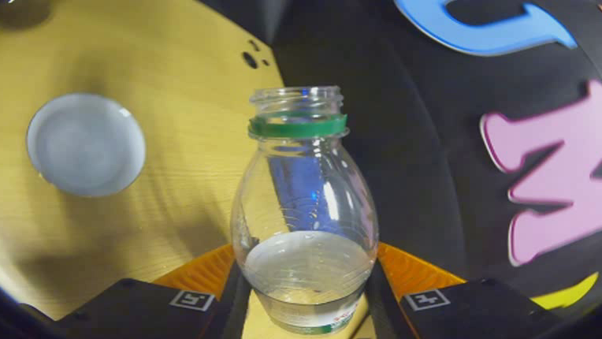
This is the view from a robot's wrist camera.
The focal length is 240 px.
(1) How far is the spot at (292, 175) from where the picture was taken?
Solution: 8.7 centimetres.
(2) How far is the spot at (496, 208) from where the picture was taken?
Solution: 26.6 centimetres.
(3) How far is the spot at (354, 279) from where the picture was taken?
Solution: 9.5 centimetres.
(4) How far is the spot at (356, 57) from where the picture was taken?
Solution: 38.9 centimetres.
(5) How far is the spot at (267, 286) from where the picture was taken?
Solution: 9.5 centimetres.
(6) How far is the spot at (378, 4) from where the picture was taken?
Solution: 33.1 centimetres.
